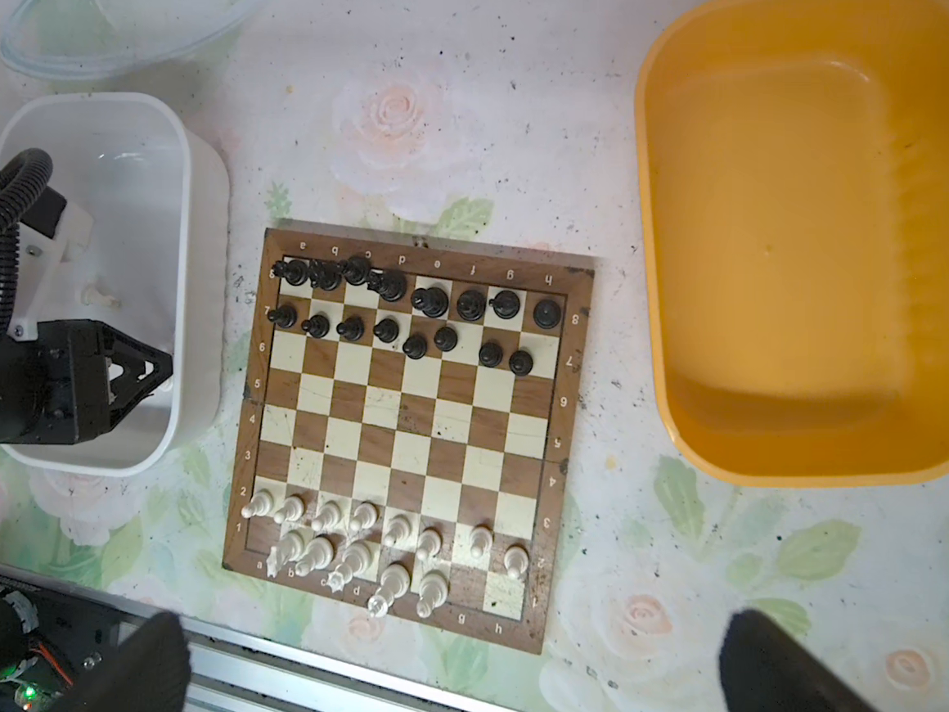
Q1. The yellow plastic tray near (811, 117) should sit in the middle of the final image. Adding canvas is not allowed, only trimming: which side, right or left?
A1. Left

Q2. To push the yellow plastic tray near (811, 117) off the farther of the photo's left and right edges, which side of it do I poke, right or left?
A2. Right

